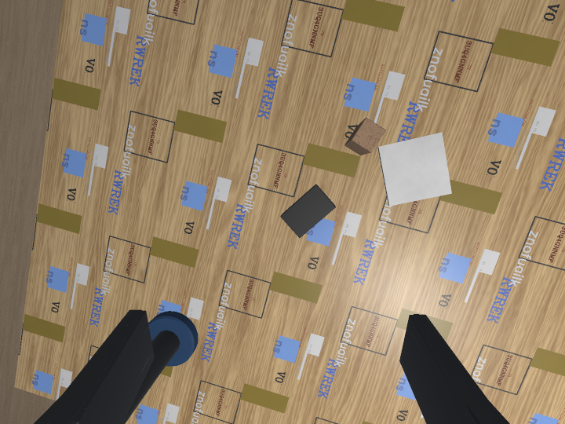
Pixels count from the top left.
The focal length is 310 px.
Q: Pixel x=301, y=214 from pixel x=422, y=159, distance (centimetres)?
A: ~19 cm
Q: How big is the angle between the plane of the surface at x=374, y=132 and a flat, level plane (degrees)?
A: ~0 deg
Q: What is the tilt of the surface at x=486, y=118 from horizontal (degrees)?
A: ~0 deg
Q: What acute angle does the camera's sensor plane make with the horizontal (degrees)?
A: ~10 deg
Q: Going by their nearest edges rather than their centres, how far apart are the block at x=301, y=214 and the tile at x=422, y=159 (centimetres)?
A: ~8 cm
